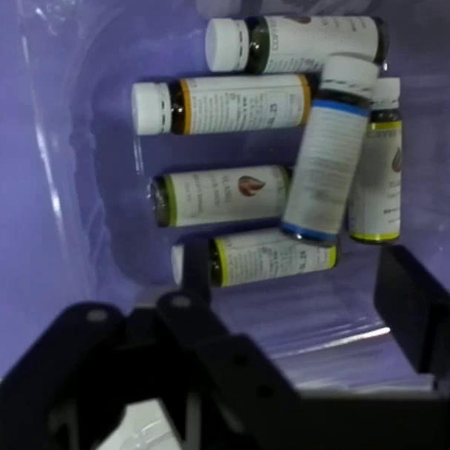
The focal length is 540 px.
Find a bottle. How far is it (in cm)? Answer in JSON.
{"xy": [329, 154], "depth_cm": 22.2}
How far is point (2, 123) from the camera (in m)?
0.231
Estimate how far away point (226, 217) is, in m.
0.234
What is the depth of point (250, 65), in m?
0.225
